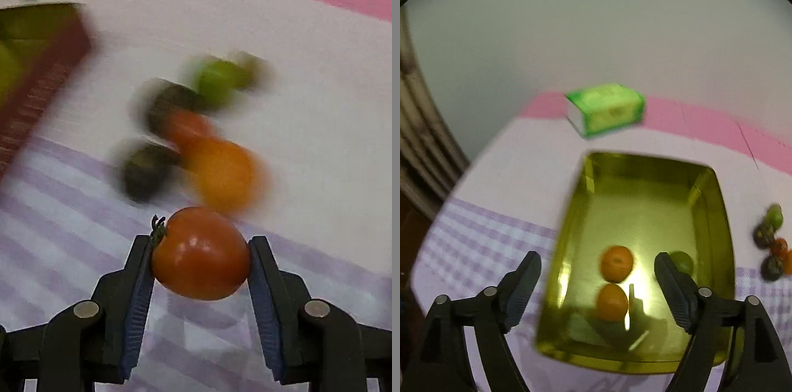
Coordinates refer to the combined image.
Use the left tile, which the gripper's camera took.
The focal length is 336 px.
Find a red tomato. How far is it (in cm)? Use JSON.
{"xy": [200, 254], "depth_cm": 9.9}
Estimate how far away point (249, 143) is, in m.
0.22
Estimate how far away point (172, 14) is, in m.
0.32
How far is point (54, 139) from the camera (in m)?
0.24
